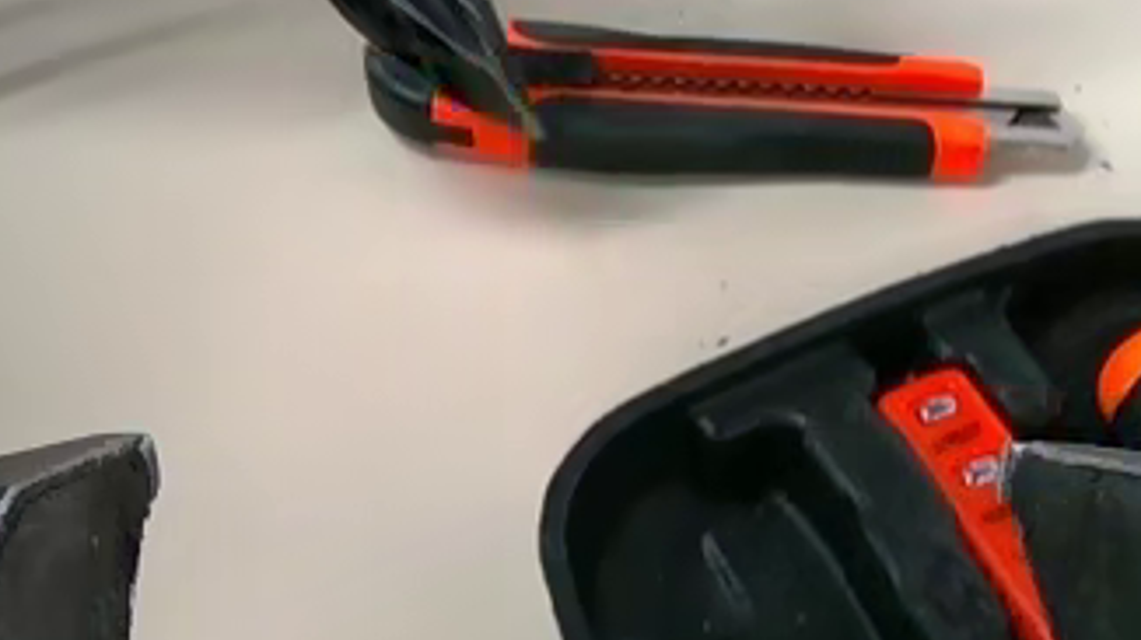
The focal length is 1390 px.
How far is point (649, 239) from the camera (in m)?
0.292
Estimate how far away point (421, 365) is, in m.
0.279
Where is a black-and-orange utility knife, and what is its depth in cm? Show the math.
Location: (652, 106)
Opposite edges: (370, 82), (1078, 138)
Apparent size = sqrt((1078 - 370)**2 + (138 - 82)**2) = 710 px
Physical size ~ 15.1 cm
Depth = focal length * physical size / apparent size = 1390 * 15.1 / 710 = 29.6 cm
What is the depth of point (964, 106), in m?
0.295
